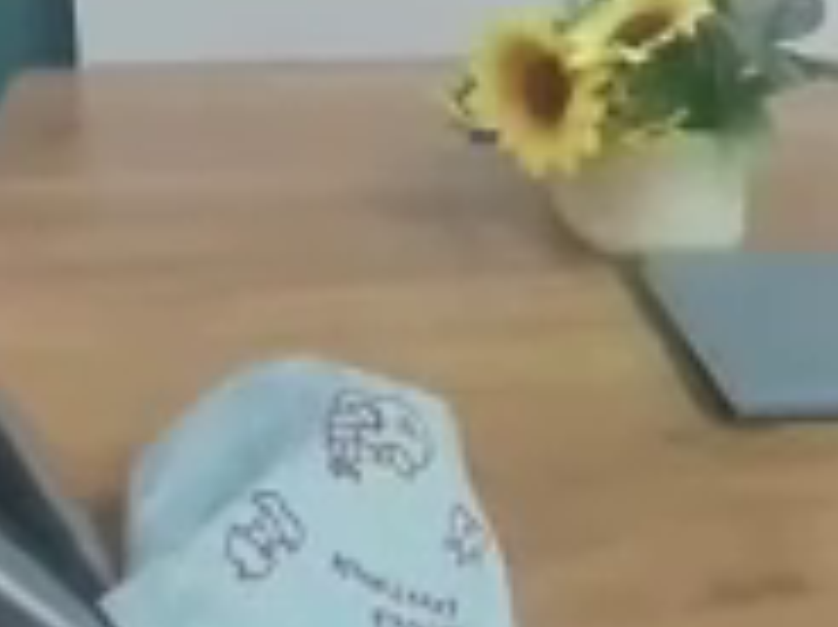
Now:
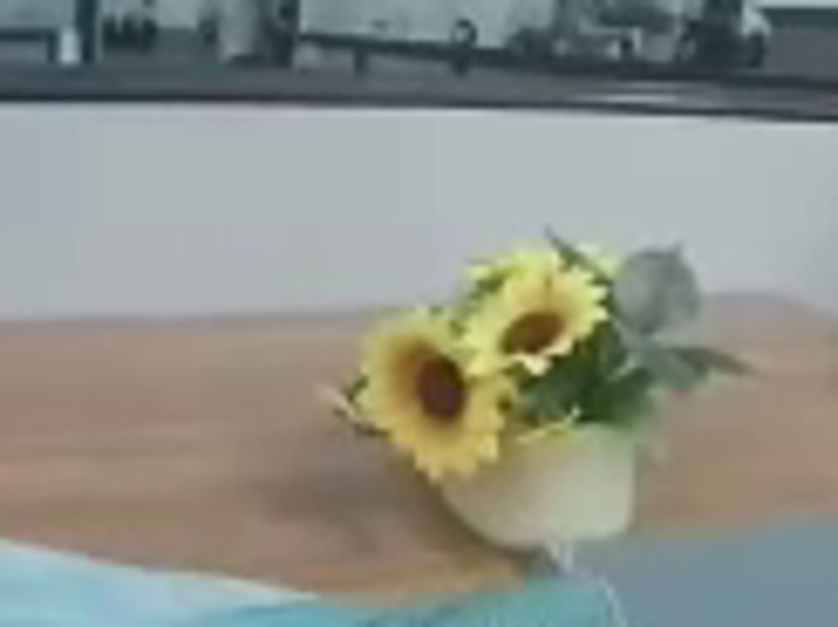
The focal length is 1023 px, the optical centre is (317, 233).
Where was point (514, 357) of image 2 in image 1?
[617, 51]
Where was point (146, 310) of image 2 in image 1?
[292, 53]
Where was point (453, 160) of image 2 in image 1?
out of view
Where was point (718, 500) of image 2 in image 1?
out of view
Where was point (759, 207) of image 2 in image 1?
out of view
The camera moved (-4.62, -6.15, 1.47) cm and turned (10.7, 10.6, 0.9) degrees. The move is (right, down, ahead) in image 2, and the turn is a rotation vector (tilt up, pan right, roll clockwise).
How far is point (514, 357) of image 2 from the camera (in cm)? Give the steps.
In image 1: (617, 51)
Lens distortion: small
Corrected for the turn = (617, 51) rotated by (-10.7, -10.6, -0.9) degrees = (415, 244)
Disparity in y = 244 - 357 = -113 px
Pixels from centre = 244 - 233 = 11 px
Depth = (focal length · move down - pixels from centre · move ahead) / disparity = (1023 · (-6.15) - 11 · 1.47) / (-113) = (-6291.45 - 16.17) / (-113) = -6307.62 / (-113) = 55.8 cm
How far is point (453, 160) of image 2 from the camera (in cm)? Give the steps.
In image 1: out of view, so can't triangulate
Depth ≈ 102.7 cm
